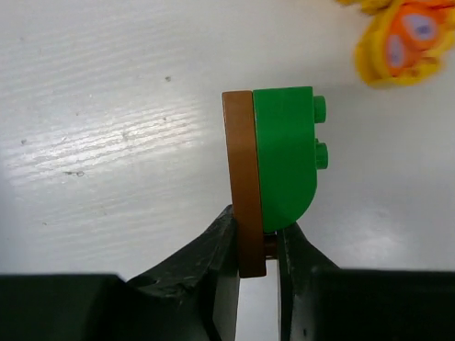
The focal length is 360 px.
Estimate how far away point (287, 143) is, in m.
0.116
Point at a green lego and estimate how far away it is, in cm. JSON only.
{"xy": [290, 155], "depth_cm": 11.7}
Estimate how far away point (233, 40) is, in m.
0.207
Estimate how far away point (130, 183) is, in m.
0.211
